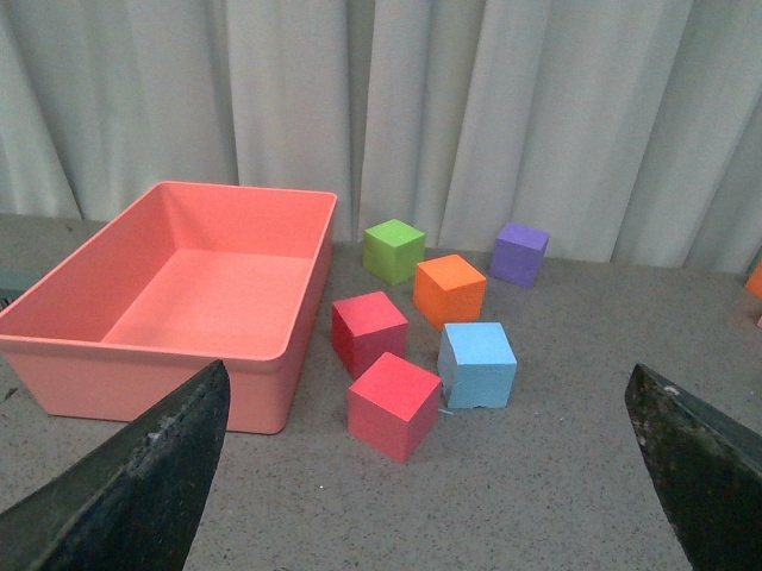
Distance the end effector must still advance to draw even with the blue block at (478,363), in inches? 10.3 inches
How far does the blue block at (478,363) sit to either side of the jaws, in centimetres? 7.9 centimetres right
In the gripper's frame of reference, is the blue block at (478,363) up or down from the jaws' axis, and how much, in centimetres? 20.5 centimetres down
